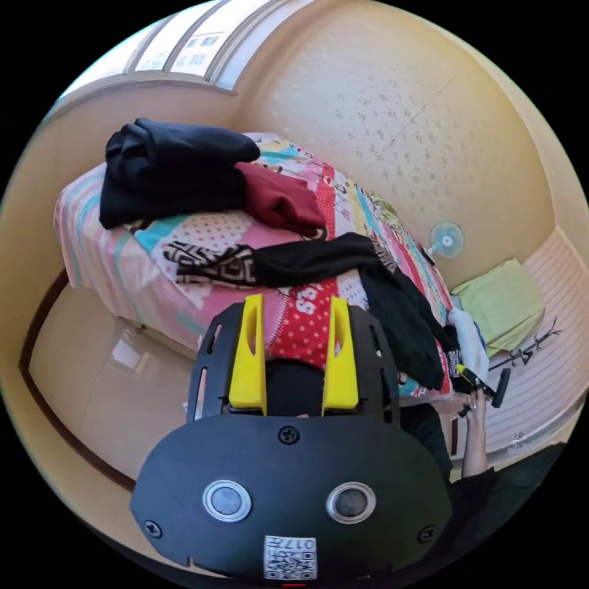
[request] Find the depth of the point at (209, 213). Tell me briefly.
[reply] About 29.5 cm from the camera.
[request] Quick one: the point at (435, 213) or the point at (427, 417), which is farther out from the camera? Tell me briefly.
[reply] Looks like the point at (435, 213).
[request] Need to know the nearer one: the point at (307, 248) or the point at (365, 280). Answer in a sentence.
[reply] Pretty sure it's the point at (307, 248).
